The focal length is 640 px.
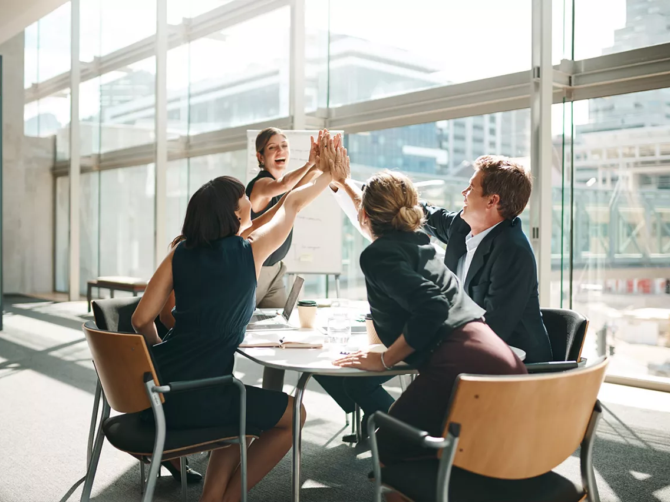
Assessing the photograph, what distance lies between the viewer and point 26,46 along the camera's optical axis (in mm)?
9962

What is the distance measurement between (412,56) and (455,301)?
4.46m

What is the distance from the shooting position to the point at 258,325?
286 cm

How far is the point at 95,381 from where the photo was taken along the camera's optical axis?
5030 mm

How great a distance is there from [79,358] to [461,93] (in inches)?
162

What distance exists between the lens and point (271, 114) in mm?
7087

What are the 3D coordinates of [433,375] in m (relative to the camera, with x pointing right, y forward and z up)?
(0.28, 1.85, -0.36)

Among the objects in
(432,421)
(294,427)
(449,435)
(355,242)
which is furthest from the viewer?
(355,242)

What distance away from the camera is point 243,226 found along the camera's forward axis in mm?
2608

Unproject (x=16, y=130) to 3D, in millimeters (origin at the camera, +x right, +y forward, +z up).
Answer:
(-4948, 10042, 1870)

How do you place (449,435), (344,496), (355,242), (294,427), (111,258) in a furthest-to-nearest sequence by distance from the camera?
(111,258) → (355,242) → (344,496) → (294,427) → (449,435)

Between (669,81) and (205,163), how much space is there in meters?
5.14

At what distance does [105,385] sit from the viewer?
7.32 ft

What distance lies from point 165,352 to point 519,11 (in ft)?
13.8

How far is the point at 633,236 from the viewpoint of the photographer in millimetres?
4690

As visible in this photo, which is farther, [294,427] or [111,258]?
[111,258]

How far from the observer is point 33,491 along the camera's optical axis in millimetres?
2859

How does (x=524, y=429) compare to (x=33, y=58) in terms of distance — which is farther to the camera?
(x=33, y=58)

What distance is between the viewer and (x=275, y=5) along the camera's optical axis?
6977 mm

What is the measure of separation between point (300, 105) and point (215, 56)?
5.41 ft

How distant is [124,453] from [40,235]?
7838 millimetres

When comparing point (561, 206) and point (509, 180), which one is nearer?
point (509, 180)

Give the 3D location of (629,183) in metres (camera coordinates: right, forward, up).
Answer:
(2.17, 4.71, 0.49)
